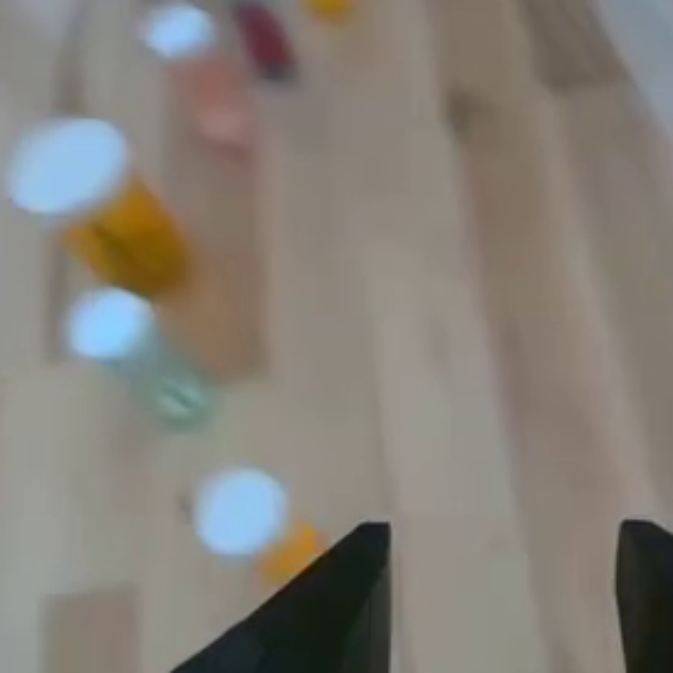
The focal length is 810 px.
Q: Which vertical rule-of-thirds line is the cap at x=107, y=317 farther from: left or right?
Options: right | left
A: right
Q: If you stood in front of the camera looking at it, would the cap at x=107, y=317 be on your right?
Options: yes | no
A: yes
